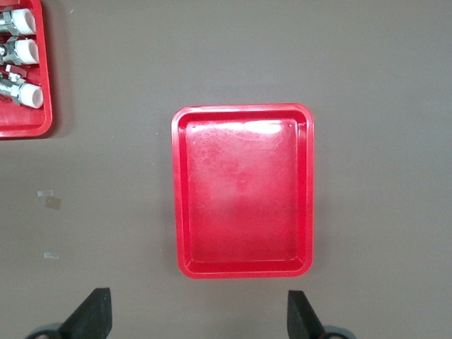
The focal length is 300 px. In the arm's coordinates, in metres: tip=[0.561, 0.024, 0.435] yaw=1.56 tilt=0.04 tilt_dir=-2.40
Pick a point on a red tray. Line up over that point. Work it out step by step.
Red tray: at (243, 158)
Spot straight below the gripper: (221, 198)
Error right in the image ≈ 0.046 m
Error up in the image ≈ 0.079 m
Image right, in the arm's axes = (cos(yaw), sin(yaw)) = (cos(1.56), sin(1.56)) = (0.011, 1.000)
Image up, in the arm's axes = (-sin(yaw), cos(yaw)) = (-1.000, 0.011)
Move = error right * image right + error up * image up = 0.046 * (0.011, 1.000) + 0.079 * (-1.000, 0.011) = (-0.078, 0.047) m
Target = tip + move = (0.561, 0.024) + (-0.078, 0.047) = (0.483, 0.071) m
Distance to move = sqrt((-0.078)^2 + 0.047^2) = 0.091 m
Lined up already (within 0.02 m)? 0.091 >= 0.02, so no
